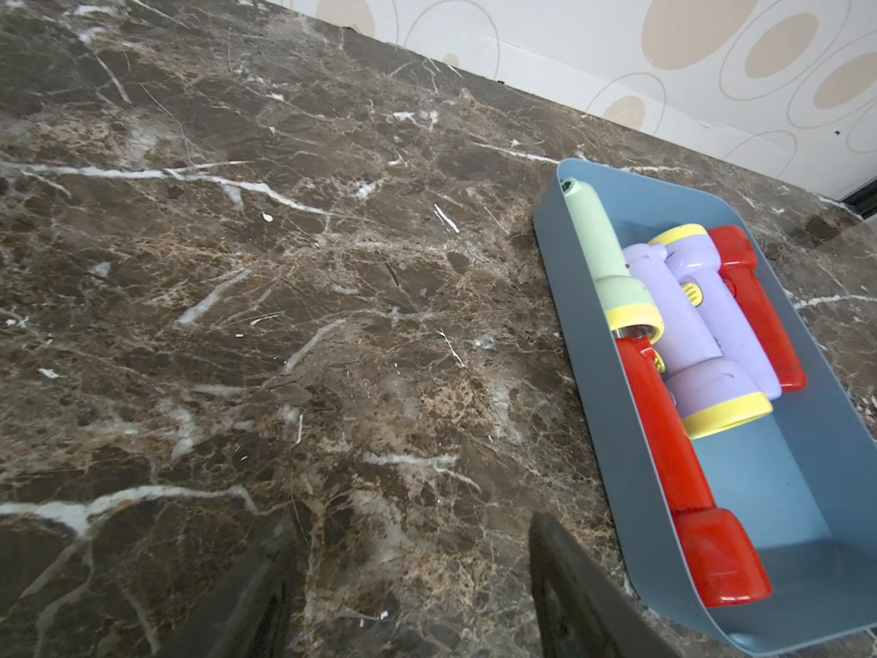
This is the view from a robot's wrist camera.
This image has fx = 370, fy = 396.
Quick sanity check: is the blue-grey storage box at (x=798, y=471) closer than 0.7 metres to the end effector tips? True or false?
True.
